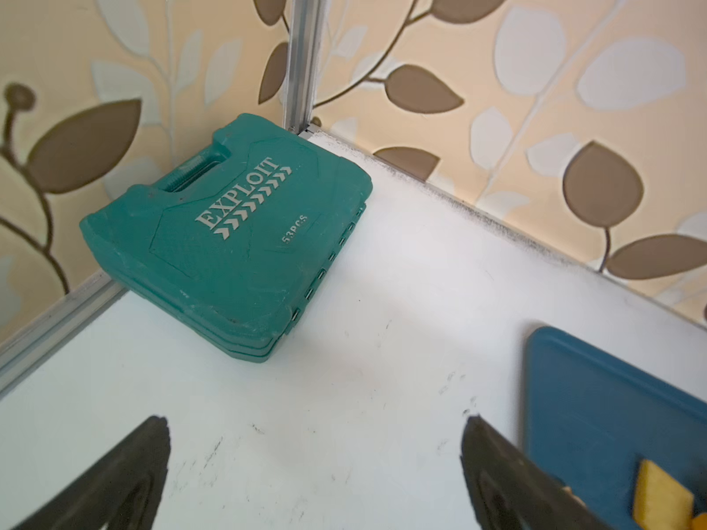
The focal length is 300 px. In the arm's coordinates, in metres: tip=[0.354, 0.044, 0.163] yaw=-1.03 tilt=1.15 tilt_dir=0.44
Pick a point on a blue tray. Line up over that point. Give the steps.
Blue tray: at (607, 416)
Spot straight below the gripper: (271, 476)
Error right in the image ≈ 0.308 m
Error up in the image ≈ 0.046 m
Image right, in the arm's axes = (cos(yaw), sin(yaw)) = (cos(-1.03), sin(-1.03)) = (0.515, -0.857)
Image up, in the arm's axes = (-sin(yaw), cos(yaw)) = (0.857, 0.515)
Move = error right · image right + error up · image up = 0.308 · (0.515, -0.857) + 0.046 · (0.857, 0.515) = (0.198, -0.240) m
Goal = tip + move = (0.354, 0.044) + (0.198, -0.240) = (0.552, -0.196) m
Length of the move = √(0.198² + (-0.240)²) = 0.311 m
Lined up before the move (within 0.02 m)? 0.311 ≥ 0.02, so no
